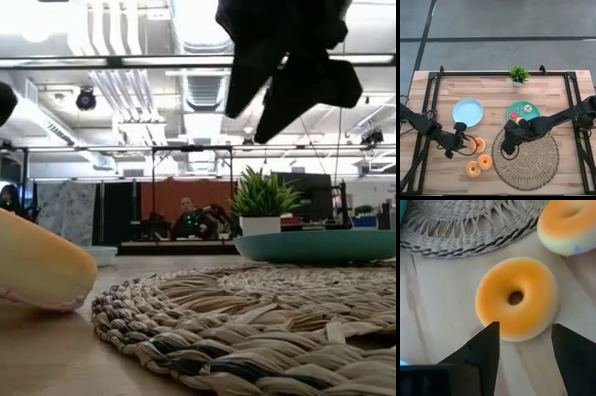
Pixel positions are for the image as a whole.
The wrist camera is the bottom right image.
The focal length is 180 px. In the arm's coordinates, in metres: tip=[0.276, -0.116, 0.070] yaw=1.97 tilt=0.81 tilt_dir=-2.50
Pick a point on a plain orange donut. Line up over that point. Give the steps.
Plain orange donut: at (517, 298)
Spot straight below the gripper: (541, 348)
Offset right in the picture ≈ -0.019 m
Offset up in the picture ≈ 0.048 m
Picture right, in the arm's axes = (cos(yaw), sin(yaw)) = (cos(1.97), sin(1.97)) = (-0.389, 0.921)
Picture up, in the arm's axes = (-sin(yaw), cos(yaw)) = (-0.921, -0.389)
Move = offset right * picture right + offset up * picture up = -0.019 * (-0.389, 0.921) + 0.048 * (-0.921, -0.389) = (-0.037, -0.036) m
New position = tip + move = (0.276, -0.116) + (-0.037, -0.036) = (0.239, -0.152) m
Length of the move = sqrt((-0.037)^2 + (-0.036)^2) = 0.052 m
Lined up to begin with (within 0.02 m)? 0.052 >= 0.02, so no
